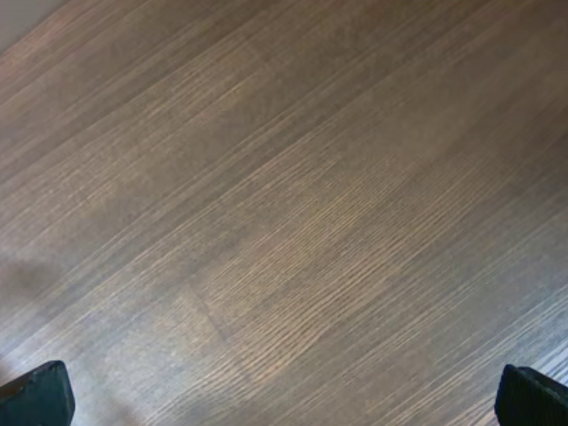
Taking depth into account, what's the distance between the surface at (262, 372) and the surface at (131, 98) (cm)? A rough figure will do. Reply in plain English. The actual distance between the surface at (262, 372) and the surface at (131, 98) is close to 26 cm.
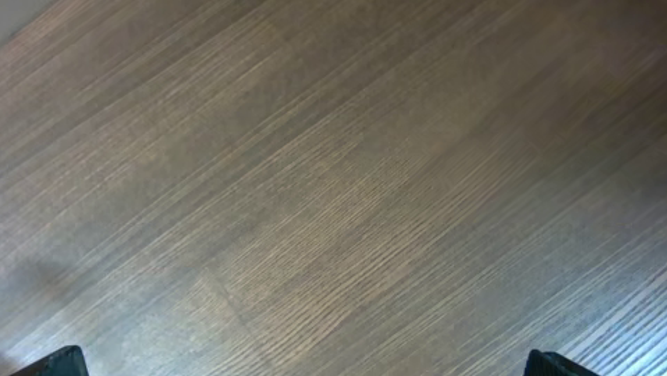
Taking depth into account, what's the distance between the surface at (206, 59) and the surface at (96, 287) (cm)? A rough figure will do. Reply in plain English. The actual distance between the surface at (206, 59) and the surface at (96, 287) is close to 21 cm.
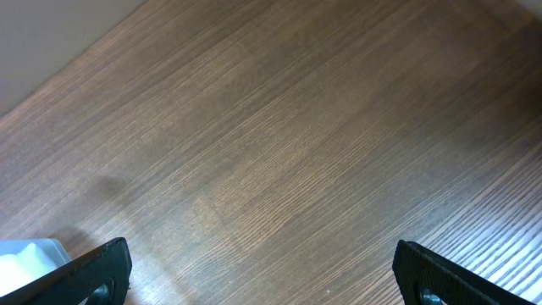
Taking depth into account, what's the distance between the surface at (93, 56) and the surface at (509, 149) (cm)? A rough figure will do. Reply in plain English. The actual distance between the surface at (93, 56) and the surface at (509, 149) is close to 59 cm.
